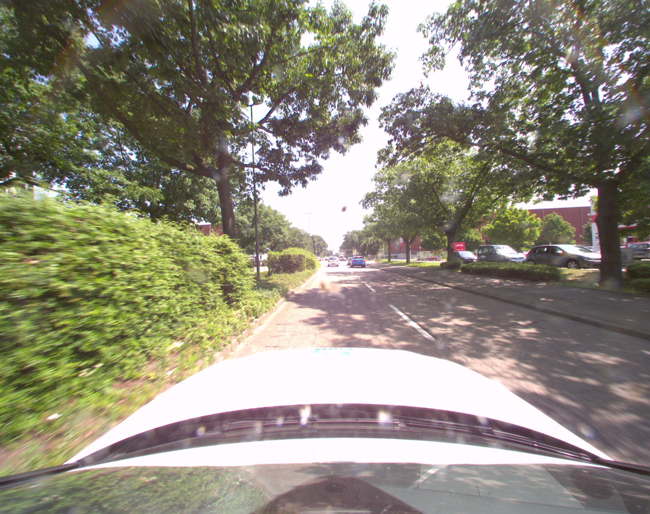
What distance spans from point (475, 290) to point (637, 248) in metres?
20.1

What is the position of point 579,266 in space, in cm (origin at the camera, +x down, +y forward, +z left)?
(57, 1241, -1276)

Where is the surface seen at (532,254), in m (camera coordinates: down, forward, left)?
(-0.06, 15.41, -12.85)

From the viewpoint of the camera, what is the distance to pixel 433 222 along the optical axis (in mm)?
20408

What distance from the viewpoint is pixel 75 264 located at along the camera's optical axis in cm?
235

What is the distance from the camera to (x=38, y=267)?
7.02 ft

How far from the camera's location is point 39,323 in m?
2.11

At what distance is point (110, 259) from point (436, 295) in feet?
30.1

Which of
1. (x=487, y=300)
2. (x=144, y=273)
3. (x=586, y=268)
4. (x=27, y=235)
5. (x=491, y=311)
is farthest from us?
(x=586, y=268)

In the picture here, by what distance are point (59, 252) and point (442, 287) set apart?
39.0 feet

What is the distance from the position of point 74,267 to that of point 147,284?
79 cm

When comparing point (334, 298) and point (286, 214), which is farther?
point (286, 214)

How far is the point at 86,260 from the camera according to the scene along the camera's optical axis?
245cm

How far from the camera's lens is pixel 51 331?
85.7 inches

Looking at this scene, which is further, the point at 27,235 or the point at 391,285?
the point at 391,285

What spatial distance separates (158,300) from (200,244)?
5.44 ft

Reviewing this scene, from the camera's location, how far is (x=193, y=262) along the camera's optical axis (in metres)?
4.30

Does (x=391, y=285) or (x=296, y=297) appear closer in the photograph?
(x=296, y=297)

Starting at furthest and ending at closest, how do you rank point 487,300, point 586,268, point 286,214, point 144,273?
point 286,214 → point 586,268 → point 487,300 → point 144,273

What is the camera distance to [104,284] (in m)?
2.49

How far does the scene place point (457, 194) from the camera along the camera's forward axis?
16.0 meters

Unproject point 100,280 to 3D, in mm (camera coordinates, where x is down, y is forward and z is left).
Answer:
(253, 2469, 2327)

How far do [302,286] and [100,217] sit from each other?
980 centimetres
